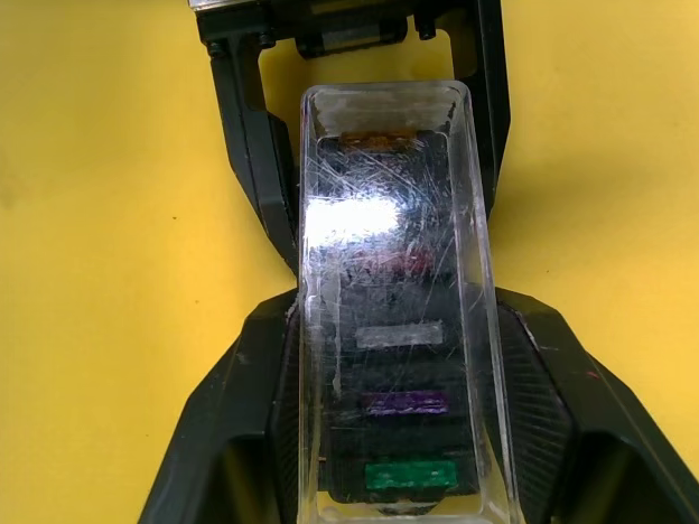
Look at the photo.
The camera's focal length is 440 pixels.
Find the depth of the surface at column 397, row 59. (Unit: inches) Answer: 6.0 inches
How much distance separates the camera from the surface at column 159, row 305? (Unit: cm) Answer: 13.6 centimetres
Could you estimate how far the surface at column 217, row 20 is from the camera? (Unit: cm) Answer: 11.2 centimetres
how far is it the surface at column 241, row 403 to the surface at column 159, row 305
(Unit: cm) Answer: 8.6 centimetres
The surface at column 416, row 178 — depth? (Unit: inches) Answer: 3.8 inches
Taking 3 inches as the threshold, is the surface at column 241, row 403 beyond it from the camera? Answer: no
